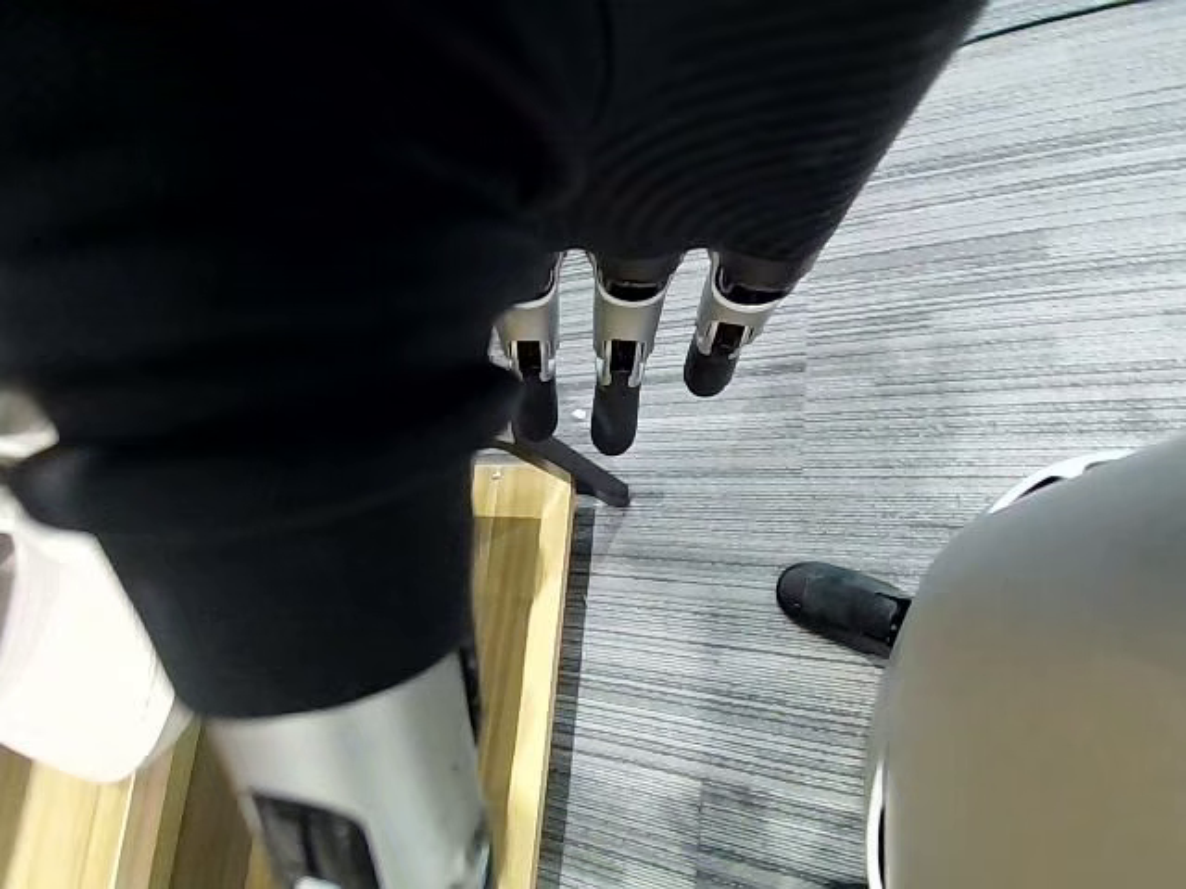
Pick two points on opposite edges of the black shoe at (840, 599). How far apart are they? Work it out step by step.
Physical size ≈ 6.6 cm
Endpoints: (825, 638), (853, 571)
Size in pixels = √((853 - 825)² + (638 - 571)²) = 73 px
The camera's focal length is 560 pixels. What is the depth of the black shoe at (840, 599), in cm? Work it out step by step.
Depth = focal length × physical size / size in pixels = 560 × 6.6 / 73 = 50.6 cm
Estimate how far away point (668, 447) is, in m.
0.620
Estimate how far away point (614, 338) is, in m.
0.140
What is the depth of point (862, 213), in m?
0.589
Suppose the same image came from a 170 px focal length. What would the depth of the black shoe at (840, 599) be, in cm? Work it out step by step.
Depth = focal length × physical size / size in pixels = 170 × 6.6 / 73 = 15.4 cm
